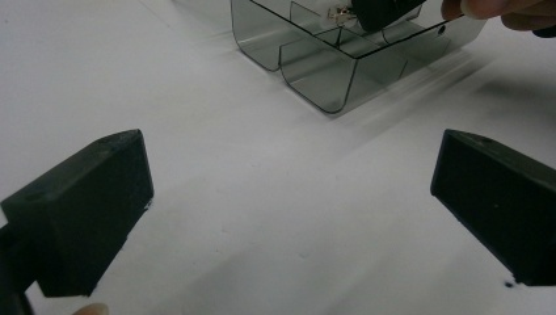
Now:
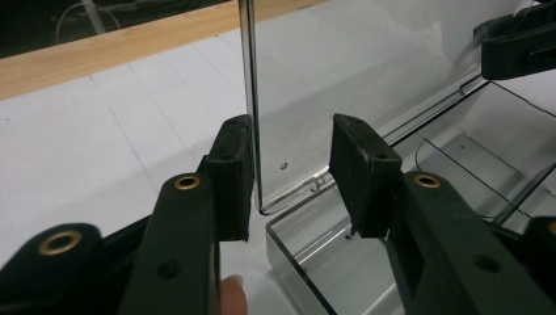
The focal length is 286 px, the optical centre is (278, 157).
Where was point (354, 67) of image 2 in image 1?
out of view
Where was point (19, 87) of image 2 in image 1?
out of view
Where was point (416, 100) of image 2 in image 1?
out of view
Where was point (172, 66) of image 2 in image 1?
out of view
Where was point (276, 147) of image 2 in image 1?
out of view
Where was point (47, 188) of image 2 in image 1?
[89, 17]
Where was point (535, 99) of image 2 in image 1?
out of view
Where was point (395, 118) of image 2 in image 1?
out of view
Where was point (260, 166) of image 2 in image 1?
out of view
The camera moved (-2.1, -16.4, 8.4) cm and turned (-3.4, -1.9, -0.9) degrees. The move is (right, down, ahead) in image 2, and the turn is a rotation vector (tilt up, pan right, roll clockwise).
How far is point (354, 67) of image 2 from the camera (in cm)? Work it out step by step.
Same point in image 1: out of view, so can't triangulate
Depth ~ 10.4 cm
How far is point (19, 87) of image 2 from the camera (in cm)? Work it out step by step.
Same point in image 1: out of view, so can't triangulate
Depth ~ 23.9 cm
